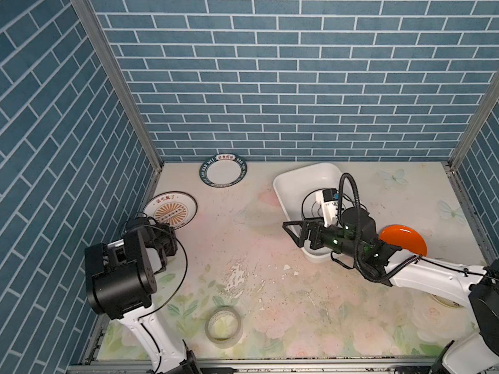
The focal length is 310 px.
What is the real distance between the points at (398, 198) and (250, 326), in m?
0.668
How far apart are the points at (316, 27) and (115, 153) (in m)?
0.733
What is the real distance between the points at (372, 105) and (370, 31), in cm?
24.9
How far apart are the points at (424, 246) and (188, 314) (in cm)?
73.8
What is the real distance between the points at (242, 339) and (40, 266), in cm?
50.0
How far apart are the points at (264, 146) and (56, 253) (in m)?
0.742
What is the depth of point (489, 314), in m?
0.447
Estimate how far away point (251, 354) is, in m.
0.801
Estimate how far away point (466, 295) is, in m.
0.468
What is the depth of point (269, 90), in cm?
103.8
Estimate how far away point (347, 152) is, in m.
1.260
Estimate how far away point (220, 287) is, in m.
0.920
